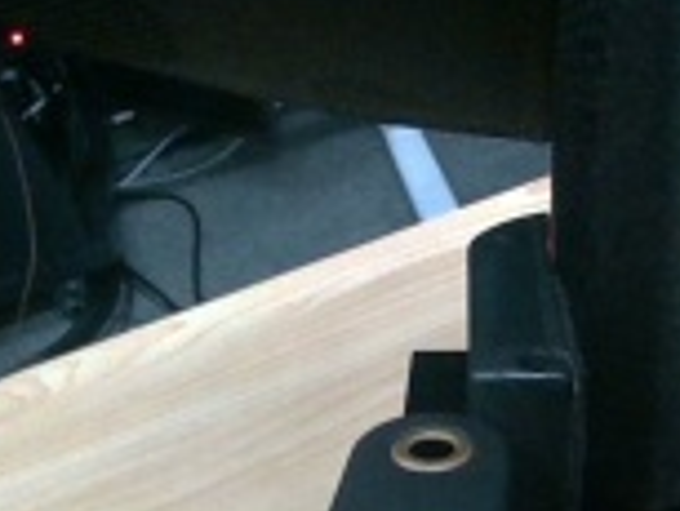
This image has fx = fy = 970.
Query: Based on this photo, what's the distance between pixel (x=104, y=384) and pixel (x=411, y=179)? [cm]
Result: 111.8
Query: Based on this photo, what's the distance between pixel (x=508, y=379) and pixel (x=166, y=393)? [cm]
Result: 40.5
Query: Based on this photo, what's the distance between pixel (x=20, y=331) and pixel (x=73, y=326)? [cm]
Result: 10.4
